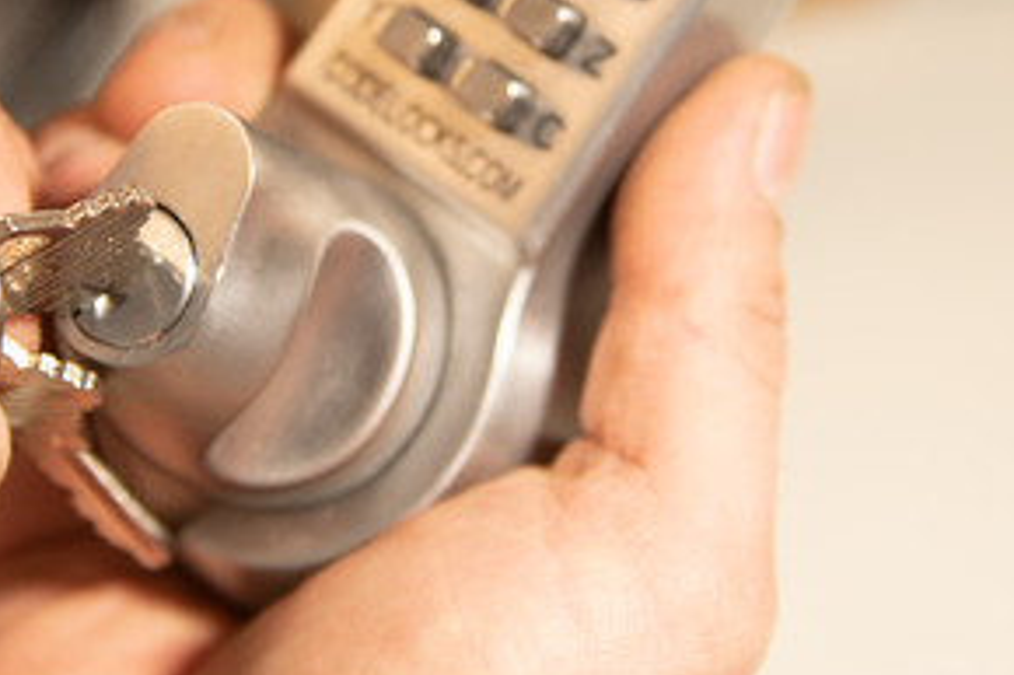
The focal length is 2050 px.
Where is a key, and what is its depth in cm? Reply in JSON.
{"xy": [40, 375], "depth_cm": 21.3}
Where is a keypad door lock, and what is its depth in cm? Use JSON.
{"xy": [526, 33], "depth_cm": 23.9}
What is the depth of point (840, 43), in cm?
40.0
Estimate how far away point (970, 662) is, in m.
0.291
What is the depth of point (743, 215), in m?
0.234
